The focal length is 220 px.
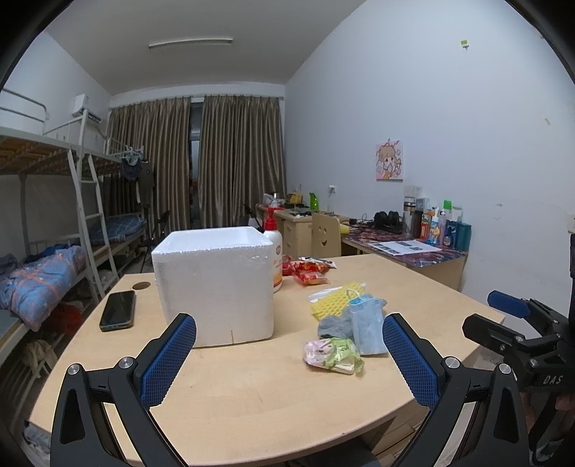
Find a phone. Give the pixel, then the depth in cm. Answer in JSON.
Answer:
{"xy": [118, 311], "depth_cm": 34.5}

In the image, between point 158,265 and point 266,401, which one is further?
point 158,265

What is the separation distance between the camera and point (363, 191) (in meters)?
1.76

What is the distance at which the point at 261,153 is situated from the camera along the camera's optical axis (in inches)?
137.42

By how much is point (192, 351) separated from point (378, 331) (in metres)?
0.28

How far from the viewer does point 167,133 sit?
2.88 m

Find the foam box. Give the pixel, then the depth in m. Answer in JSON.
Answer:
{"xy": [216, 284], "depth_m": 0.285}

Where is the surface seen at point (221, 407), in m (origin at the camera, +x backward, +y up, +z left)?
(-0.200, -0.183, 0.078)

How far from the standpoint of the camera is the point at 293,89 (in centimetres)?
296.7

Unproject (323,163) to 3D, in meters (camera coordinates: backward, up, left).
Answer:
(-2.371, 0.988, -0.397)

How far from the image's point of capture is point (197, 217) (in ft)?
11.72

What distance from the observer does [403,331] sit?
0.274 feet

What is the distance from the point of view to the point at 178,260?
10.27 inches

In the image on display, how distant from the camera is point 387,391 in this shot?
0.717 ft

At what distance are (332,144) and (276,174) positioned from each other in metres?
1.67

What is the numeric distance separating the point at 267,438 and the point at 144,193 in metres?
3.56

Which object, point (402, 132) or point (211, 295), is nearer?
point (211, 295)

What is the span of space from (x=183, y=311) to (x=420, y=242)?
1148 millimetres

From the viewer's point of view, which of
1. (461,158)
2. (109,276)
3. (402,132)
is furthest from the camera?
(109,276)

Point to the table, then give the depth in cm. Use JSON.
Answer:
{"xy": [252, 395], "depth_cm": 22.4}
